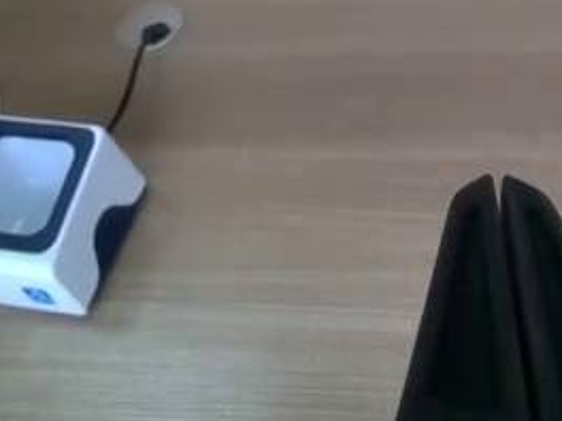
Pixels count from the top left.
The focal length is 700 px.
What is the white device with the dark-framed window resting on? It is resting on a wood-grain surface.
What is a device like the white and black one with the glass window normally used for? Scanning barcodes or QR codes
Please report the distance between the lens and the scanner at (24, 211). Its depth is about 18.5 inches.
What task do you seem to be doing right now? It isn't clear, but my gripper is empty over a tabletop with a scanner-like device on it, so I may be about to scan something or just finished.
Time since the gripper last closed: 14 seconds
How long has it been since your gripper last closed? It has been 14 seconds since my gripper last closed.
